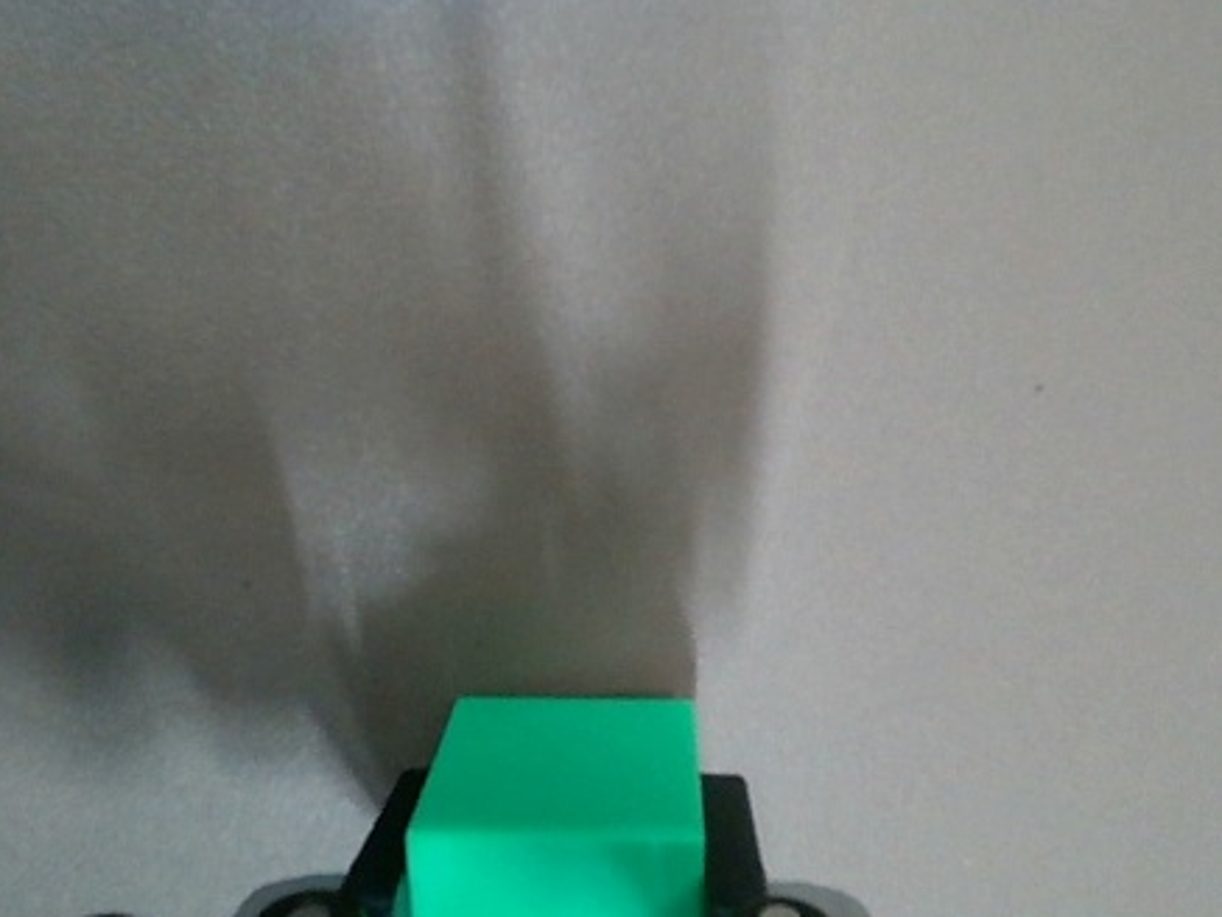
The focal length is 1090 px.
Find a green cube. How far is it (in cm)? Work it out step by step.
Position in the image: (560, 882)
Endpoints: (409, 889), (703, 889)
Span in pixels = 703 − 409 = 294 px
Actual span ≈ 3.3 cm
Distance from the camera = focal length × actual span ÷ span in pixels = 1090 × 3.3 ÷ 294 = 12.2 cm
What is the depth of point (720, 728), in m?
0.17
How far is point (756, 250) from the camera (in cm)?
14.6
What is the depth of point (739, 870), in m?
0.13
